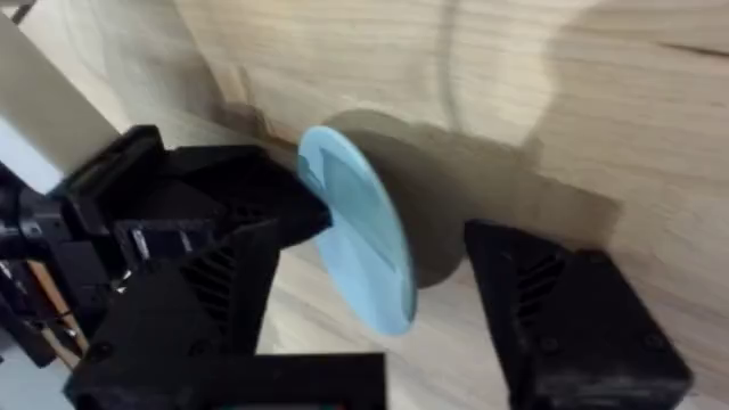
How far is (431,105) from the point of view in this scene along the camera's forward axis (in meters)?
0.187

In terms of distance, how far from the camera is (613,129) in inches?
5.93

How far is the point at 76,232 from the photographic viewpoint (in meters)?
0.203

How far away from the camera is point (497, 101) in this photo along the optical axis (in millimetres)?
170

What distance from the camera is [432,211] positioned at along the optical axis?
216 mm

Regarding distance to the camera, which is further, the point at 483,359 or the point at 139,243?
the point at 483,359

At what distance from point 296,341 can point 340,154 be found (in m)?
0.235

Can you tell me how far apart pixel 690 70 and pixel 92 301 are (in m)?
0.280

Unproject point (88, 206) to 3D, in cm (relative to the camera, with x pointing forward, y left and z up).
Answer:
(19.0, 12.9, -0.3)

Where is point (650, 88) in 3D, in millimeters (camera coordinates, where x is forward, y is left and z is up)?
(139, -94, 37)

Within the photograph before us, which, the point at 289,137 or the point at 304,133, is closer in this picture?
the point at 304,133

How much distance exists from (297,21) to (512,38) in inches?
4.14

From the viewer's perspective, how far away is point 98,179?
7.90 inches

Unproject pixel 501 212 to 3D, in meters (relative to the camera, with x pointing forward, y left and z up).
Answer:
(0.193, -0.061, -0.006)

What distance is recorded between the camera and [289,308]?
354 mm

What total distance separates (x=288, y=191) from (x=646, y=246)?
0.176 meters

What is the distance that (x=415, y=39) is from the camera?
17.6 centimetres

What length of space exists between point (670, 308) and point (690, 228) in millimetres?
39

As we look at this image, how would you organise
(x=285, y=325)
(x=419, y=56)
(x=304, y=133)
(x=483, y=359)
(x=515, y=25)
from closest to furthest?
(x=515, y=25) < (x=419, y=56) < (x=304, y=133) < (x=483, y=359) < (x=285, y=325)

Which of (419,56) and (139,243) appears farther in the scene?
(139,243)

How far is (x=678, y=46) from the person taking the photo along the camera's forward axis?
0.129m

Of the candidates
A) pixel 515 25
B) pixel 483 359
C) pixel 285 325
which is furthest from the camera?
pixel 285 325

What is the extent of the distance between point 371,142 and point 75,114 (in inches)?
6.15
